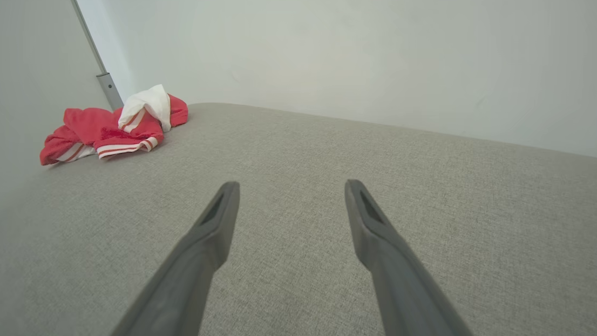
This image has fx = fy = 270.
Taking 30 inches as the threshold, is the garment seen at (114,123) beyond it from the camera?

nope

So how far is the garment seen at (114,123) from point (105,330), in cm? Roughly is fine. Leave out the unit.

32

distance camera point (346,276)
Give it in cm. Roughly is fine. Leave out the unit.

17

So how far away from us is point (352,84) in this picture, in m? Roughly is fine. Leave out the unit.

0.56

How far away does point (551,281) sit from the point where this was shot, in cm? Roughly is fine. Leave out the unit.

15

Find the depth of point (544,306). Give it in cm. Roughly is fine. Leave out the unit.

14

